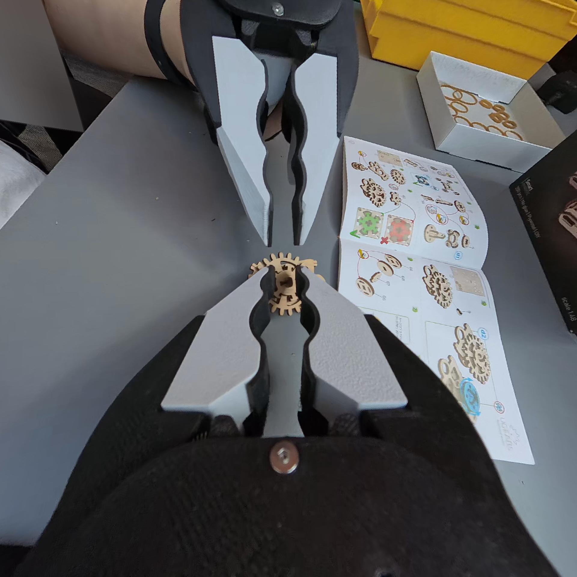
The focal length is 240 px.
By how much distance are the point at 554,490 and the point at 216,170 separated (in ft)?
1.144

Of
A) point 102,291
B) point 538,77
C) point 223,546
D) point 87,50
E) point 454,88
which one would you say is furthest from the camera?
point 538,77

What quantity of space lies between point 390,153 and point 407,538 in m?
0.333

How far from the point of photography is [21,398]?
0.130 m

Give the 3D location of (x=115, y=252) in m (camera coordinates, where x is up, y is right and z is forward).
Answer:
(0.026, -0.125, 0.175)

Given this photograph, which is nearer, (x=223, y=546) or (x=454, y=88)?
(x=223, y=546)

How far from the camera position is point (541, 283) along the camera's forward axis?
0.240 meters

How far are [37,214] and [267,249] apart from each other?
169 millimetres

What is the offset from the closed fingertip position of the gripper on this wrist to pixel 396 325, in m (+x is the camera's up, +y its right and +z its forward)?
(-0.042, 0.086, 0.035)

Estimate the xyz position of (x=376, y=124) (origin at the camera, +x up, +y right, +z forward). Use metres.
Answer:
(0.212, 0.113, 0.312)

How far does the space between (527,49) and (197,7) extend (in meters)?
0.525

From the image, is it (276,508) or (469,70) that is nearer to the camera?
(276,508)

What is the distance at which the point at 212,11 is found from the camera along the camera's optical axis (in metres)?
0.117

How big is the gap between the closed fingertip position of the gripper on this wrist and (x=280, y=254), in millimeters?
21

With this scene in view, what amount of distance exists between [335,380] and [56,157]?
149.7cm

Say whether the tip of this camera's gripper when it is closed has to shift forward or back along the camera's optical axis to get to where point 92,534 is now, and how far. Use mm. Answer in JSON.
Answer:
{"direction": "back", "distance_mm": 113}

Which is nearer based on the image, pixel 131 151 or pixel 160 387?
pixel 160 387

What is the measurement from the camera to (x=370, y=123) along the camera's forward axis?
1.014 ft

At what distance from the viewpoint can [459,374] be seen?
0.595 ft

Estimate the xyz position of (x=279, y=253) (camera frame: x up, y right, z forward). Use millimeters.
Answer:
(24, -6, 170)

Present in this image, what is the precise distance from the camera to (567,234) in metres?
0.232

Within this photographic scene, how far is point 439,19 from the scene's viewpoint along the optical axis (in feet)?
1.119

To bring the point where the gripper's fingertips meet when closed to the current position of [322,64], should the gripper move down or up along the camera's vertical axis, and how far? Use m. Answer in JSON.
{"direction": "up", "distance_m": 0.109}

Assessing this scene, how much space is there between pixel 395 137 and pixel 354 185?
0.144 meters

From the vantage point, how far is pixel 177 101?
0.849 feet

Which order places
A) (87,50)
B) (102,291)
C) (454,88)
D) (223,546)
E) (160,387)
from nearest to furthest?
(223,546)
(160,387)
(102,291)
(87,50)
(454,88)

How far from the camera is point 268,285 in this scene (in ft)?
0.401
